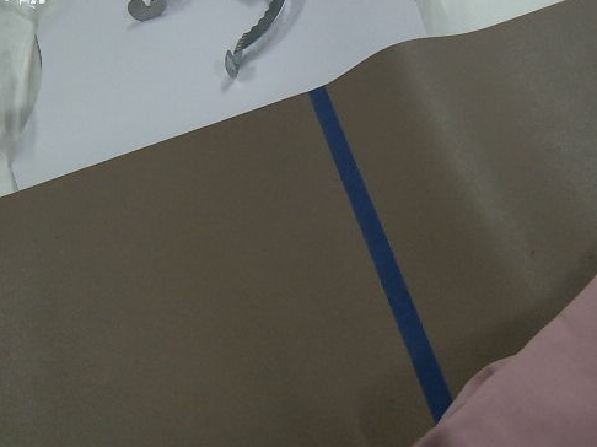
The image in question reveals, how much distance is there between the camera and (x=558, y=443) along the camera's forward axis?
0.21m

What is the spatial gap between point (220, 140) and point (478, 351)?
17.5 centimetres

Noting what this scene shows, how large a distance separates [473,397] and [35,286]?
22.0 centimetres

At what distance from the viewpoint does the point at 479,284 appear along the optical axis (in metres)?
0.25

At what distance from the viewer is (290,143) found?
12.11 inches

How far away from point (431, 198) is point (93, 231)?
6.94 inches

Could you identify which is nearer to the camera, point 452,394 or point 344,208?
point 452,394

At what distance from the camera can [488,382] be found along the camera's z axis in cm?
23.1

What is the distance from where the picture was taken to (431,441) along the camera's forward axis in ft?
0.74

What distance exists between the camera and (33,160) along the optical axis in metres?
0.47

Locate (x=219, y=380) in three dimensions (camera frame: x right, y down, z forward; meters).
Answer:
(-0.035, 0.070, 0.256)

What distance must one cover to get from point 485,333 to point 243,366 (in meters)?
0.11

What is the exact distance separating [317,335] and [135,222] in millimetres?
117

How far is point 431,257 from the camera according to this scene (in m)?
0.26

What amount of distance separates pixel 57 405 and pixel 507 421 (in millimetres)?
198

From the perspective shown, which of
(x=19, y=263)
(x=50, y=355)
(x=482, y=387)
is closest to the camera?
(x=482, y=387)

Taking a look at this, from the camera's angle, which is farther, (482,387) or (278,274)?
(278,274)

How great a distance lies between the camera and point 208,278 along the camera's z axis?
0.28 metres

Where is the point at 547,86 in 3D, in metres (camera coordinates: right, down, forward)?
(0.130, -0.072, 0.292)

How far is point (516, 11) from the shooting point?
1.512 ft

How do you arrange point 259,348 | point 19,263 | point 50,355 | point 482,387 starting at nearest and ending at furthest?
point 482,387 < point 259,348 < point 50,355 < point 19,263

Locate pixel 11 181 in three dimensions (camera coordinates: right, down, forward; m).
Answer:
(-0.228, -0.034, 0.468)

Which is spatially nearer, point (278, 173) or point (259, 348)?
point (259, 348)
